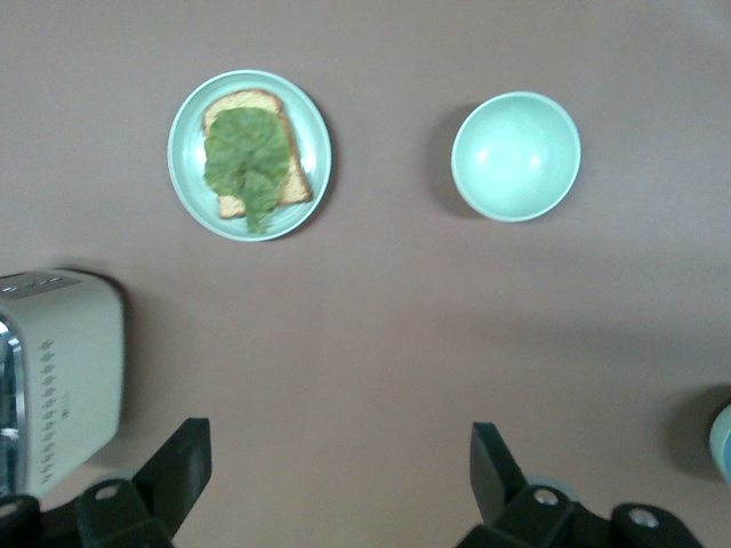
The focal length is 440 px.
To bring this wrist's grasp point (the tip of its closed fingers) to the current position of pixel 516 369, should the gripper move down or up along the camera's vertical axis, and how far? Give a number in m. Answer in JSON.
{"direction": "down", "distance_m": 0.055}

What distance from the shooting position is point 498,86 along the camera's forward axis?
513 mm

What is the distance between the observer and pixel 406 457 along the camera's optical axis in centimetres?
60.5

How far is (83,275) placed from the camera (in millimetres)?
569

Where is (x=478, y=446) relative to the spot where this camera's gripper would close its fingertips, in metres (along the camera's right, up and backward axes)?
(0.044, 0.009, 0.026)

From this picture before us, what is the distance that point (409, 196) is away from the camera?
0.54 m

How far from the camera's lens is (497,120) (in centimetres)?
50.1

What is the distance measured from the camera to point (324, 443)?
2.009 ft

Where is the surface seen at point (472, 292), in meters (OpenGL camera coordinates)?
(0.130, -0.018, -0.558)

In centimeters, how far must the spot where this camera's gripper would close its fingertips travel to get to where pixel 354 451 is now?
48.0

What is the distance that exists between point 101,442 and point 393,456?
0.39m

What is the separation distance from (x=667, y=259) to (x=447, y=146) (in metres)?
0.30

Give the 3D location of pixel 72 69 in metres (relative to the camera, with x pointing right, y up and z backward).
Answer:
(-0.372, 0.263, -0.550)

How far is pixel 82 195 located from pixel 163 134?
141 mm

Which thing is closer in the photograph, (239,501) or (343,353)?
(343,353)

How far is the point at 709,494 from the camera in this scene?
578 mm

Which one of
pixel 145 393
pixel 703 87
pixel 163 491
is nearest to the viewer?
pixel 163 491

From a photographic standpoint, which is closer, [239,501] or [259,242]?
[259,242]

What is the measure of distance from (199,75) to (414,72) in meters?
0.26

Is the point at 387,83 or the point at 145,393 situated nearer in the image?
the point at 387,83

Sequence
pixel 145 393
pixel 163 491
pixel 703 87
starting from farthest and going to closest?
1. pixel 145 393
2. pixel 703 87
3. pixel 163 491

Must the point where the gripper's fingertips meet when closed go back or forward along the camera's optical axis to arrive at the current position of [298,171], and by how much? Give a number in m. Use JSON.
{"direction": "forward", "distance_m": 0.363}

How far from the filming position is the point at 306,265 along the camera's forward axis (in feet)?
1.87

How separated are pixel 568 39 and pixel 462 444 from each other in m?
0.52

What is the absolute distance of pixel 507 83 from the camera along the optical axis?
0.51m

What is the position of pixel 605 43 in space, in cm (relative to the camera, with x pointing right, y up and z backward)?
(26.8, 26.6, -49.6)

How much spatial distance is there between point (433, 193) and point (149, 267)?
38.6cm
